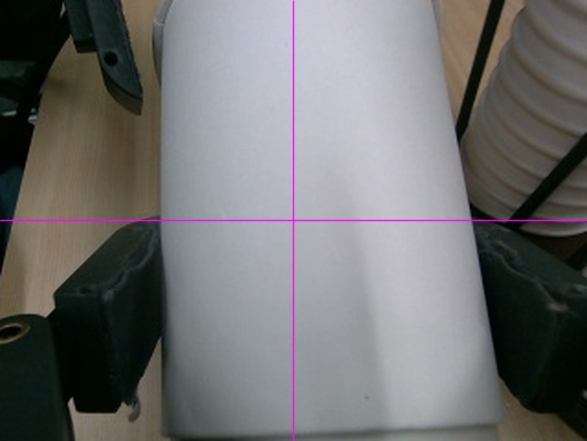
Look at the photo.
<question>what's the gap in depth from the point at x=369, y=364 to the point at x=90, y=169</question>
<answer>207mm</answer>
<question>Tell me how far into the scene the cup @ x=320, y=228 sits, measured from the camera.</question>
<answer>71mm</answer>
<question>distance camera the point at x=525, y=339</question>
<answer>72mm</answer>
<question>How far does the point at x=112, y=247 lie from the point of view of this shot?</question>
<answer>78mm</answer>
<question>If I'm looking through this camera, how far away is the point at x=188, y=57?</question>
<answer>86mm</answer>
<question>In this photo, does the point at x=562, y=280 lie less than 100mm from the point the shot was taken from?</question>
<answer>yes</answer>
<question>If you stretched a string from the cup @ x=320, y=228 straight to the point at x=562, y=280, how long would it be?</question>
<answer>42mm</answer>
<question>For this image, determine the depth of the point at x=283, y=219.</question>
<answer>72mm</answer>
